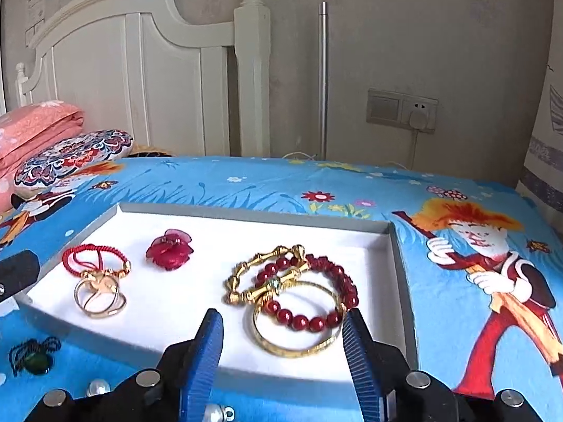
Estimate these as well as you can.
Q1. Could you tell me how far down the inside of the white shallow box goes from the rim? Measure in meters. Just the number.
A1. 0.03

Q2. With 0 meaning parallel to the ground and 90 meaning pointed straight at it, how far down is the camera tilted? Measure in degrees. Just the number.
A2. 27

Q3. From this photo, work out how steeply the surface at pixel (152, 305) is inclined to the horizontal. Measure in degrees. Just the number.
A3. 1

